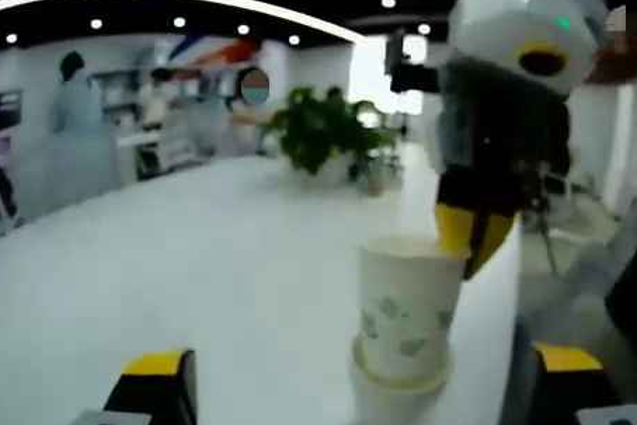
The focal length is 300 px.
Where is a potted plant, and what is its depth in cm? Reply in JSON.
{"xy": [324, 138], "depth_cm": 77.4}
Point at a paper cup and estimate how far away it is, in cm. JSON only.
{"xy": [411, 279], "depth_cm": 14.5}
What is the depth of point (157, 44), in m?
3.446
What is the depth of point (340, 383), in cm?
27.6
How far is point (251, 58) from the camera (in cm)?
499.5
